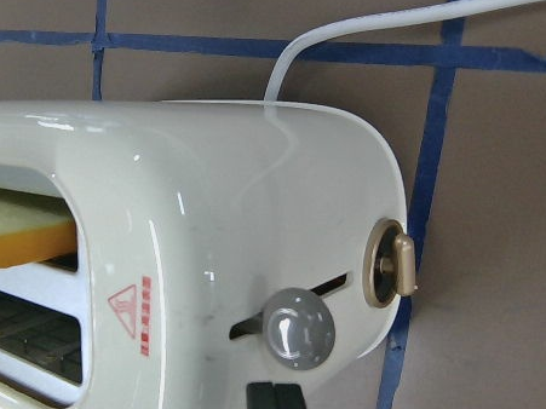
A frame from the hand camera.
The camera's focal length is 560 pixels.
**How far away does pixel <196, 367> sit from the point where this was shot?
A: 108 mm
B: 161 mm**
B

**Say which is more distant from the camera: pixel <212, 281> or pixel <516, 78>.
A: pixel <212, 281>
B: pixel <516, 78>**
B

**Any idea how far pixel <432, 114> is from pixel <396, 199>?
A: 46 mm
B: 78 mm
C: 226 mm
D: 133 mm**
A

**What's the camera depth reading for pixel <420, 137>?
A: 275 mm
B: 196 mm
C: 100 mm
D: 140 mm**
A

**Give an estimate of the distance between pixel <212, 281> and pixel <516, 78>.
A: 170 mm
B: 273 mm
C: 440 mm
D: 105 mm**
A

